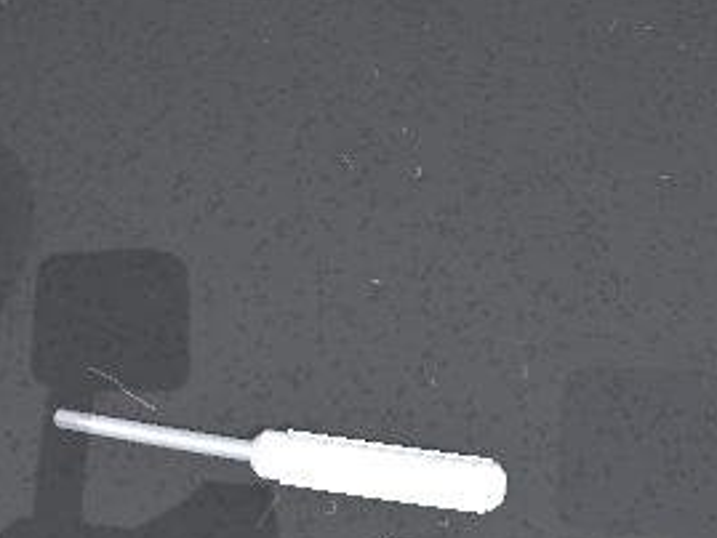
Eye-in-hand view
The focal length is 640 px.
- spatial distance the screwdriver at pixel x=329, y=462 to the spot at pixel x=409, y=323: 6cm
- depth to the screwdriver at pixel x=329, y=462: 18cm
- viewer distance to the spot at pixel x=41, y=195: 26cm
- the spot at pixel x=526, y=19/the spot at pixel x=139, y=403 farther from lens: The spot at pixel x=526, y=19
- estimated depth of the spot at pixel x=123, y=238: 24cm
- the spot at pixel x=86, y=75 depth: 29cm
- camera-to-spot at pixel x=409, y=323 distance: 22cm
